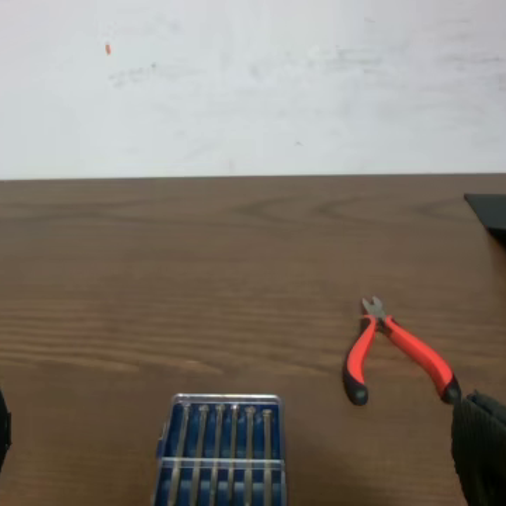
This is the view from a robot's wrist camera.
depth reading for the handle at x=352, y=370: 12.0 in
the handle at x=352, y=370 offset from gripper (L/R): 3.1 in right
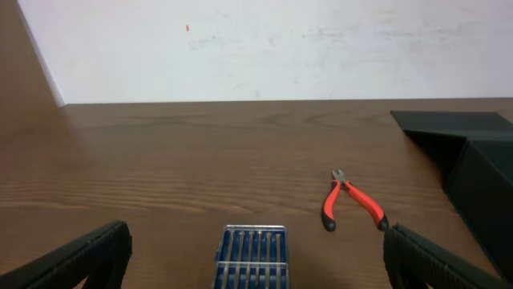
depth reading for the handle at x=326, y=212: 11.9 in
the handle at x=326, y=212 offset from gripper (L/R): 3.1 in right
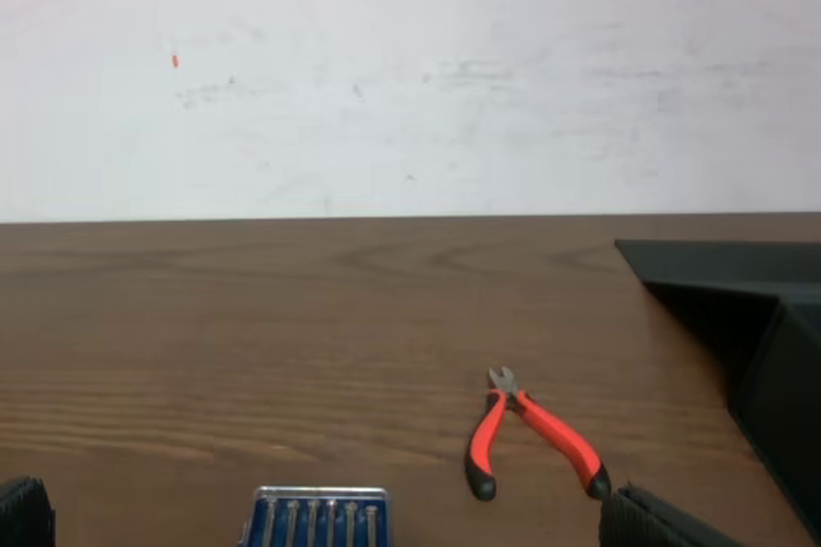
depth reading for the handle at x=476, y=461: 11.9 in
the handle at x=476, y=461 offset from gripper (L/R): 3.1 in right
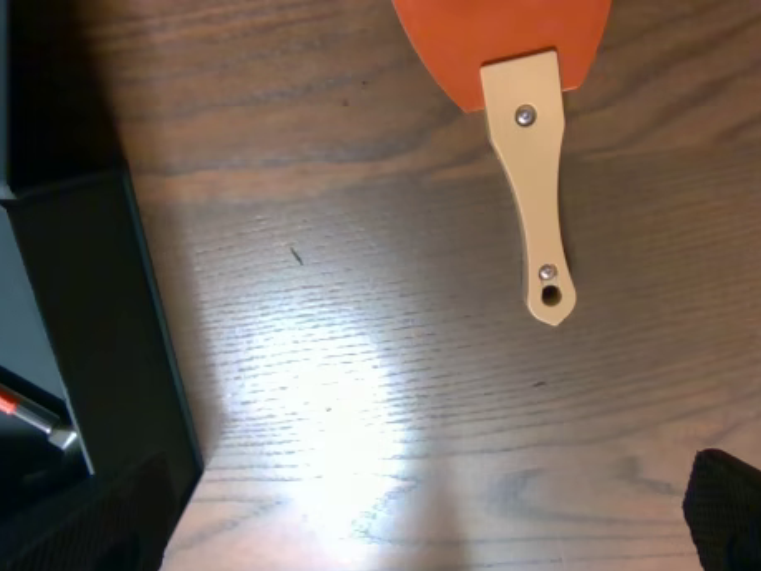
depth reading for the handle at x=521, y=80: 9.1 in
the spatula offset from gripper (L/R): 1.3 in right
